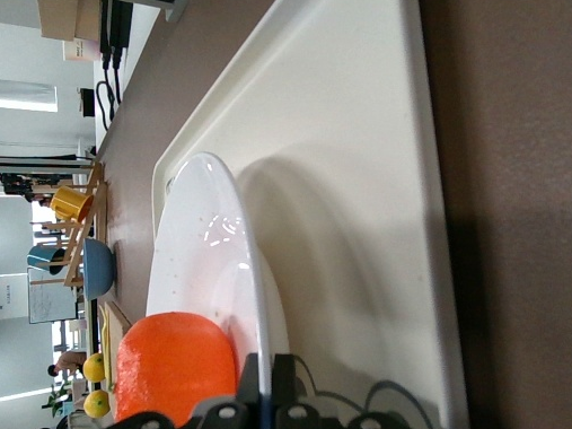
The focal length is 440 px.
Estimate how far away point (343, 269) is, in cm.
16.9
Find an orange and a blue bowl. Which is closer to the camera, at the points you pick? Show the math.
Orange: at (176, 358), depth ≈ 21.4 cm
Blue bowl: at (98, 260), depth ≈ 89.8 cm
Depths: 21.4 < 89.8
Closer to the camera: orange
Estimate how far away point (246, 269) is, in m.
0.23
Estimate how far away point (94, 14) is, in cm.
93.1
